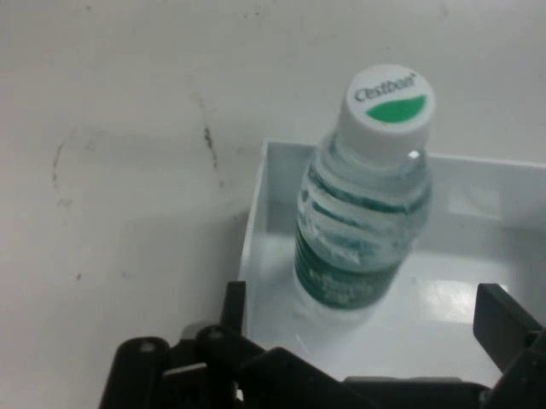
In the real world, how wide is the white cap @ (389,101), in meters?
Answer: About 0.035 meters
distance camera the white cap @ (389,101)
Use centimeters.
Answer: About 20.4 centimeters
